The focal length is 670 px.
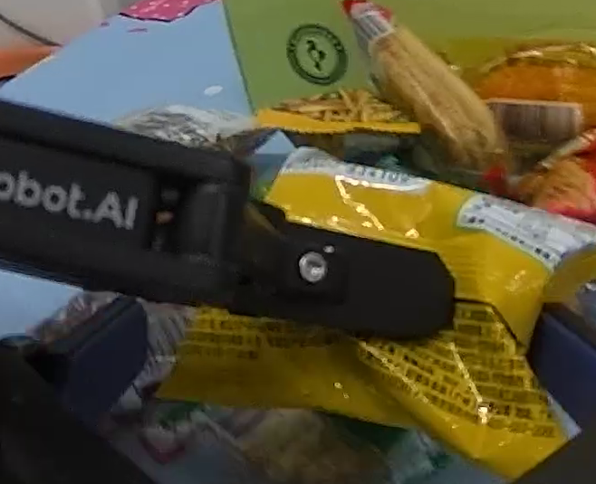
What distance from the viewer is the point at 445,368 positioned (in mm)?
122

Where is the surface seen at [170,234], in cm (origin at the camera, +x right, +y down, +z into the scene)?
(-1.6, -0.1, 8.2)

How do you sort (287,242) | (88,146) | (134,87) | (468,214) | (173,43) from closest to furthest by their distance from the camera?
(88,146), (287,242), (468,214), (134,87), (173,43)

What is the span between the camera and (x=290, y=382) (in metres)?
0.138

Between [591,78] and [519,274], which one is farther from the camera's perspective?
[591,78]

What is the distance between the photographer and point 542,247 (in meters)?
0.126

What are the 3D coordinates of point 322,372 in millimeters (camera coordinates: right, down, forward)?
(5, 27, 136)

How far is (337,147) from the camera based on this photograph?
27.5cm

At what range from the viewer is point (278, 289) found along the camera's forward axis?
11.2 cm

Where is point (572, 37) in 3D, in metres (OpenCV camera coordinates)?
(0.124, -0.090, 0.276)

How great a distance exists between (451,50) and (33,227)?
26.3cm

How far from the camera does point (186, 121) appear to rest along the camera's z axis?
12.65 inches

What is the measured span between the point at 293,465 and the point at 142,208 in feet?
0.408

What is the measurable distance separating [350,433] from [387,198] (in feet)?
0.239

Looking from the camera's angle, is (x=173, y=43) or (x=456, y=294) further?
(x=173, y=43)

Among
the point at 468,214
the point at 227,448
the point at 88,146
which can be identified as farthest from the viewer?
the point at 227,448

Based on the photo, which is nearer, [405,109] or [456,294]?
[456,294]

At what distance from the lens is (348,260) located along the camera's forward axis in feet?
0.380

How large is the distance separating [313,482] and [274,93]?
0.252m

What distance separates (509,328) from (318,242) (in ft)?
0.130

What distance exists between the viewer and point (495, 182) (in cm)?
24.0

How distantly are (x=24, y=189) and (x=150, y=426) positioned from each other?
168 millimetres

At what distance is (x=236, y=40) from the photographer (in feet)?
1.205
